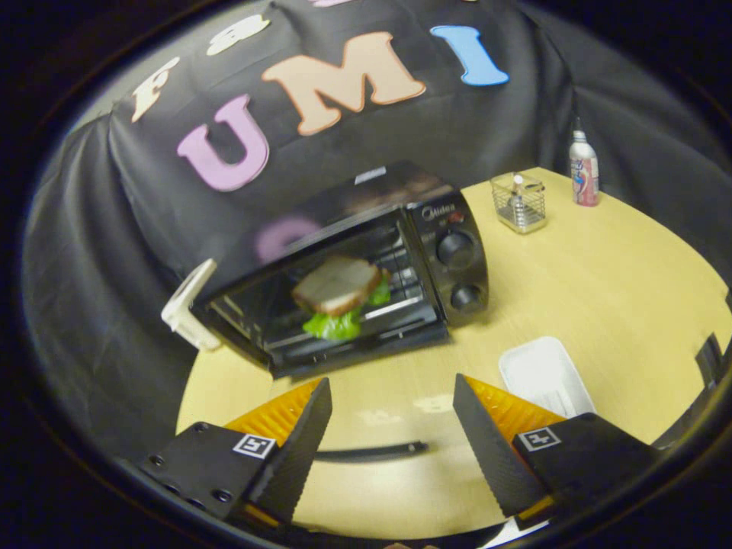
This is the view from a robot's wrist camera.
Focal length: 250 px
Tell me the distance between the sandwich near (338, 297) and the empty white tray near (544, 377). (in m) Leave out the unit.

0.261

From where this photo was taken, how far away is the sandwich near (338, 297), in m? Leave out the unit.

0.294

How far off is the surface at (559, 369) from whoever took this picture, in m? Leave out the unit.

0.192

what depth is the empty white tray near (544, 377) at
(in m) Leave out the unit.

0.196

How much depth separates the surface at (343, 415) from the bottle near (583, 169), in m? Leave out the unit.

0.054

